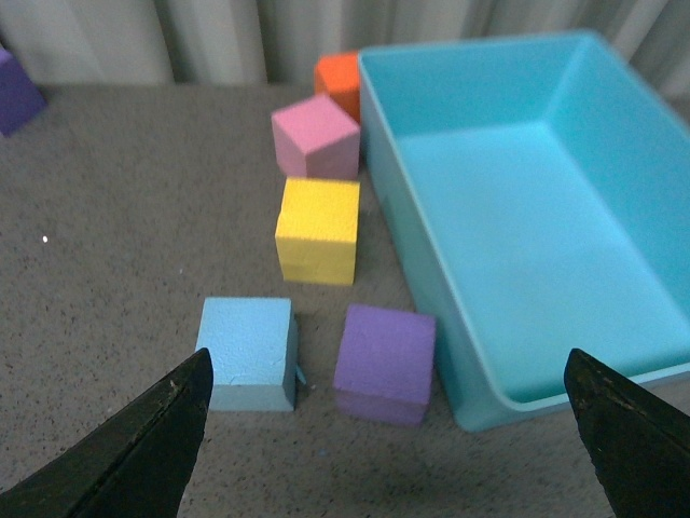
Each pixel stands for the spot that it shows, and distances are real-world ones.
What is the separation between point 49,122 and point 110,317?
272 millimetres

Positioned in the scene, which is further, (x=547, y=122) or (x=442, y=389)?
(x=547, y=122)

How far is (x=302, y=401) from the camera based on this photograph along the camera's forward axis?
12.01 inches

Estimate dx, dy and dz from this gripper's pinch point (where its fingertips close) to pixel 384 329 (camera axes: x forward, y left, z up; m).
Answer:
(0.170, -0.016, -0.019)

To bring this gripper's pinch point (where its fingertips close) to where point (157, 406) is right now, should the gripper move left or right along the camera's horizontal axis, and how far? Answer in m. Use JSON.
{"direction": "left", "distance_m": 0.042}

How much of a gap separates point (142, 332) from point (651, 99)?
45.3 centimetres

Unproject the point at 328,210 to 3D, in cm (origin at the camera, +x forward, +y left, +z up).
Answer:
(31.9, 1.3, 4.0)

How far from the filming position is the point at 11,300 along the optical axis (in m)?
0.342

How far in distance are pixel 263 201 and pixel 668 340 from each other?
36.4 cm

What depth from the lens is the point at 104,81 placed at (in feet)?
1.648

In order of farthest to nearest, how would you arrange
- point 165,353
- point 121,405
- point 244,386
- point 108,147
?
point 108,147 > point 165,353 > point 121,405 > point 244,386

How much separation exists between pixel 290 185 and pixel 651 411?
28.7 cm

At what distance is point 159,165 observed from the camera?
0.432 meters

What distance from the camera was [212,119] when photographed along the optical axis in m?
0.475

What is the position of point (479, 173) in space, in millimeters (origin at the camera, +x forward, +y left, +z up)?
(436, -136, 93)

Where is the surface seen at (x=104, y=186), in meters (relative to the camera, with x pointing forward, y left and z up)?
(0.414, 0.235, 0.076)

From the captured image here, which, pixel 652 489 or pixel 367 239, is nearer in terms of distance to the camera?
pixel 652 489

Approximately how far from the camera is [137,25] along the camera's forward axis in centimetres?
45.2

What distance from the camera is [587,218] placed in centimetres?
40.8

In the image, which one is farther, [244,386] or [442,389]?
[442,389]

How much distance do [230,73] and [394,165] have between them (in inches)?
11.74

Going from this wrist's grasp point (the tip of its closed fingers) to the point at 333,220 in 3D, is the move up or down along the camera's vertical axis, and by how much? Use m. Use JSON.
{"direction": "up", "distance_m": 0.054}

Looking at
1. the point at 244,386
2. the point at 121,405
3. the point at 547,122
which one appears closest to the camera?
the point at 244,386

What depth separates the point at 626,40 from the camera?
50.0 centimetres

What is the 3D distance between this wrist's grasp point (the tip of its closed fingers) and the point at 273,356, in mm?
171

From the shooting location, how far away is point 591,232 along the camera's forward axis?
398mm

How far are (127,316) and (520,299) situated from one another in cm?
31.7
